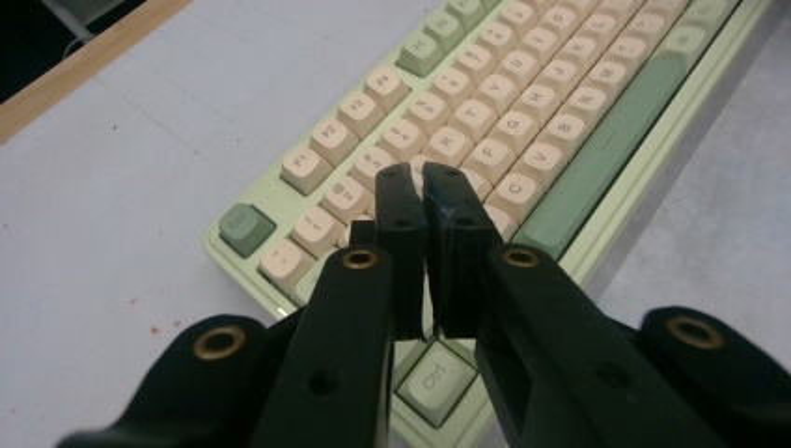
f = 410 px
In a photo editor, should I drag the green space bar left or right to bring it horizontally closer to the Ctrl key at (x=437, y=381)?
Left

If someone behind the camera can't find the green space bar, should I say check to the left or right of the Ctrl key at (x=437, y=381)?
Right

